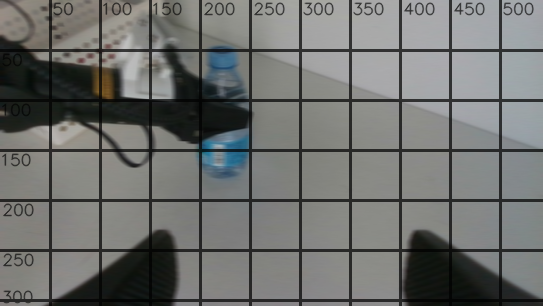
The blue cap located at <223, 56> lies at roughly 0.396 m from the camera.
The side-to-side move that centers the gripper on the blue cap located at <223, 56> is 0.057 m left.
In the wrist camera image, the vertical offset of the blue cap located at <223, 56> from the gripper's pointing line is 0.030 m up.
